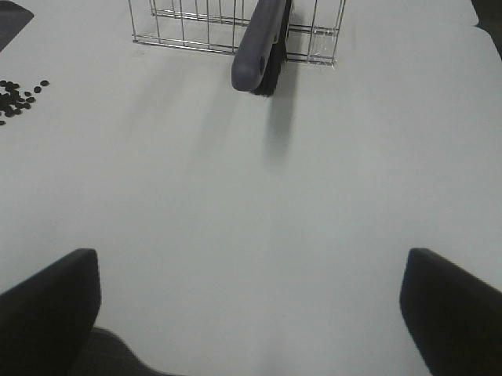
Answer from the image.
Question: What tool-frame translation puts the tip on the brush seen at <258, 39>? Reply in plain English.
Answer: Go 1.3 cm right, 5.9 cm up and 28.4 cm forward.

